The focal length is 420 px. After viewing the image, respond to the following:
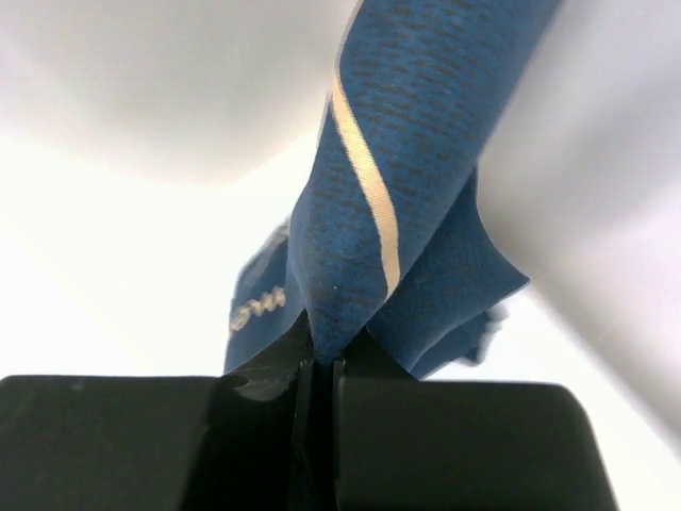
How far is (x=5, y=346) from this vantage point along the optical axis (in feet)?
1.132

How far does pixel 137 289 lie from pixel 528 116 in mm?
341

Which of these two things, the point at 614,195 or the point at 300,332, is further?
the point at 614,195

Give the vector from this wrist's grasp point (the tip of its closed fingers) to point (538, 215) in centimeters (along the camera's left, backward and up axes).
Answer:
(-14.7, -16.2, 4.7)

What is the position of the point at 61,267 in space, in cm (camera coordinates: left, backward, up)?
(24.4, -35.0, -1.3)

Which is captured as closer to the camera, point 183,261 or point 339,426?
point 339,426

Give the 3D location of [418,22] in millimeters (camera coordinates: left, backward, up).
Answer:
(-14, -84, 47)

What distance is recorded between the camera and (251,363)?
0.087m

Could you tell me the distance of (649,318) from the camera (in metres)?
0.289

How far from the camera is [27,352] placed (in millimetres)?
353

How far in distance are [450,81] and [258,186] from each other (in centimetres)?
33.3

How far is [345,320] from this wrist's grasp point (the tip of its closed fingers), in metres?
0.051

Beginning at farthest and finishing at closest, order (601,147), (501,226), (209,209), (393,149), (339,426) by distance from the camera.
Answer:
(209,209)
(501,226)
(601,147)
(393,149)
(339,426)

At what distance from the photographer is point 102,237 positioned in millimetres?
360

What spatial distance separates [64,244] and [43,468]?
0.384m

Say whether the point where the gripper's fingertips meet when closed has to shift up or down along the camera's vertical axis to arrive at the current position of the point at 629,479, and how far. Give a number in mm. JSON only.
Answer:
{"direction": "down", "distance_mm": 149}

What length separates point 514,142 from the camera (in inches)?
11.32

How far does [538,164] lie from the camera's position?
0.279 m

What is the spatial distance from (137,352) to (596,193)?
1.193ft

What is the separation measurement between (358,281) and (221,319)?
290 mm

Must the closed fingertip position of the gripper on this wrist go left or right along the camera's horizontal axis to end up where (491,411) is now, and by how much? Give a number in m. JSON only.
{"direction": "right", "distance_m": 0.017}

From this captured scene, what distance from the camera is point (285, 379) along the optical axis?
7.6 centimetres

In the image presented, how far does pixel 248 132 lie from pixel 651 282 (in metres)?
0.321

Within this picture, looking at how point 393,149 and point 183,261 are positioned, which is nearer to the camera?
point 393,149

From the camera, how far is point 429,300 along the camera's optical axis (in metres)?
0.138

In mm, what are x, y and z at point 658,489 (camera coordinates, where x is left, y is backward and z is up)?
(-226, -303, -173)

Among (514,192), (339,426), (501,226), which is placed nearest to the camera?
(339,426)
